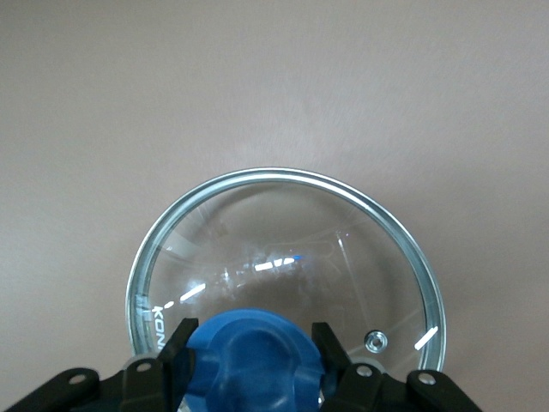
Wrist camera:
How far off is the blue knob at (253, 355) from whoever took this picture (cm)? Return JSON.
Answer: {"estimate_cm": 13.2}
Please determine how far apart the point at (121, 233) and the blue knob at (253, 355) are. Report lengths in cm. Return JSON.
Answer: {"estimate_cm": 15.1}
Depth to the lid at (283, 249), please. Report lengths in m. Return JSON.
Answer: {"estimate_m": 0.210}
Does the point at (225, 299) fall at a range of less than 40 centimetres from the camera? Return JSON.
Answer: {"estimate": true}
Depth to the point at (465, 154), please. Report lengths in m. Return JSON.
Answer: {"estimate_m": 0.211}
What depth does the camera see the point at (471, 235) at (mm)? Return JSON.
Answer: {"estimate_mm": 215}
